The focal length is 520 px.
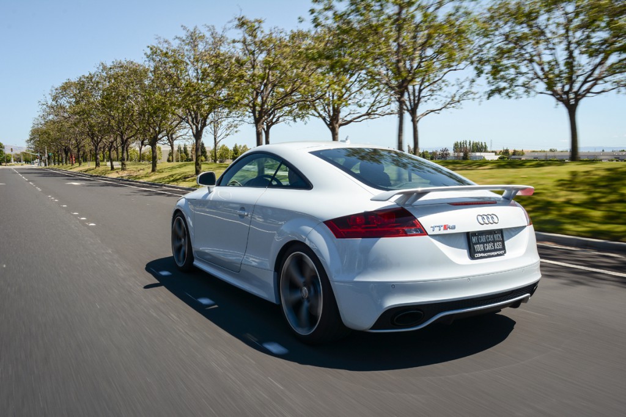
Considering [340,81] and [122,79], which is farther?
[122,79]

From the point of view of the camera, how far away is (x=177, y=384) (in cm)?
308

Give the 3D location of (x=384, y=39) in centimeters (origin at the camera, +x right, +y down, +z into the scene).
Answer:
(275, -645, 1983)

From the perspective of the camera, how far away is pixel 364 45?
2012cm

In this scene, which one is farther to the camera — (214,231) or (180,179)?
(180,179)

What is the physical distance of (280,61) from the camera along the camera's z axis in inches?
1058

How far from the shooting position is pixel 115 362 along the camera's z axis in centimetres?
344

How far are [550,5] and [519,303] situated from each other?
16.8 meters

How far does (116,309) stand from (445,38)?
62.8 feet

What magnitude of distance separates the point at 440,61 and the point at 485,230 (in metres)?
20.7

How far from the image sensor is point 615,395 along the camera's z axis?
9.52 feet

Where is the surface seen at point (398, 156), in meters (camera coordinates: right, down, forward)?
(0.77, -0.47, 4.64)

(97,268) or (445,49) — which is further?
(445,49)

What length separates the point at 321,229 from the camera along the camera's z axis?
352cm

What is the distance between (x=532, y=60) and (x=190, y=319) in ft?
80.5

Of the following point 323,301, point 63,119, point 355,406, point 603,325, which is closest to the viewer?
point 355,406

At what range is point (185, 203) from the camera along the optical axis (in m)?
6.06

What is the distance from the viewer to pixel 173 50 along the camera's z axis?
1288 inches

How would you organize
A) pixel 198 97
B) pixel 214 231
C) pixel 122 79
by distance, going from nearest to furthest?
pixel 214 231
pixel 198 97
pixel 122 79

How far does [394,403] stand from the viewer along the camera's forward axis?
9.25ft

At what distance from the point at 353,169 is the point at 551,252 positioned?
5.06 metres

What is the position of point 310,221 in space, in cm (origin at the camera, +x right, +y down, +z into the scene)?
(-2, 9, 364)

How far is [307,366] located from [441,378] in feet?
2.77
